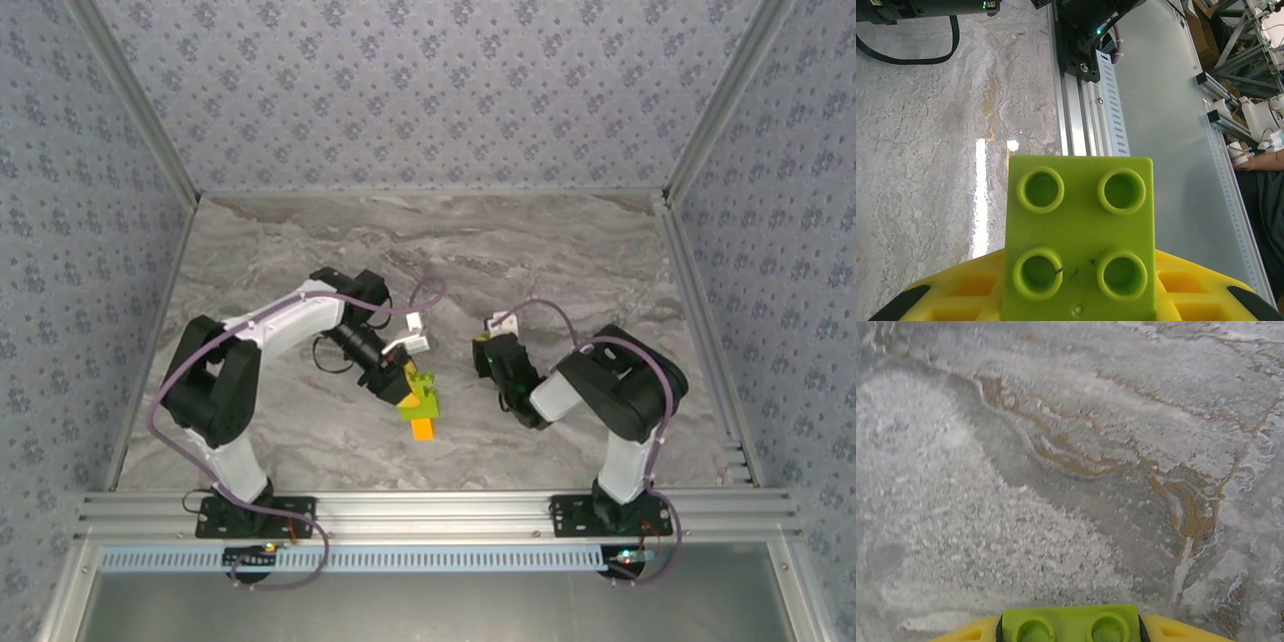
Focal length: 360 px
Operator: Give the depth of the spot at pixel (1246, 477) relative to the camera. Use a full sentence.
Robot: The depth of the spot at pixel (1246, 477) is 12.6 centimetres.
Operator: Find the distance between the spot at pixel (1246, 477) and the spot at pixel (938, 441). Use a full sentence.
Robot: The direct distance between the spot at pixel (1246, 477) and the spot at pixel (938, 441) works out to 11.8 centimetres.
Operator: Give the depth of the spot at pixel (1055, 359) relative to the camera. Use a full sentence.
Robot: The spot at pixel (1055, 359) lies at roughly 17.4 centimetres from the camera.
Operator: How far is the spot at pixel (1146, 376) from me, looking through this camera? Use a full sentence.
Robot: The camera sees the spot at pixel (1146, 376) at a depth of 16.3 centimetres.
